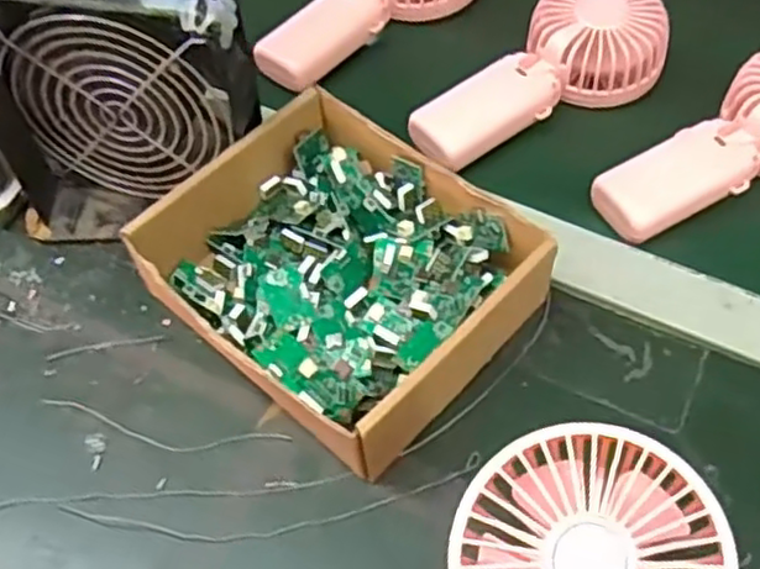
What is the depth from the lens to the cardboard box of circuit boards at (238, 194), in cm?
40.6
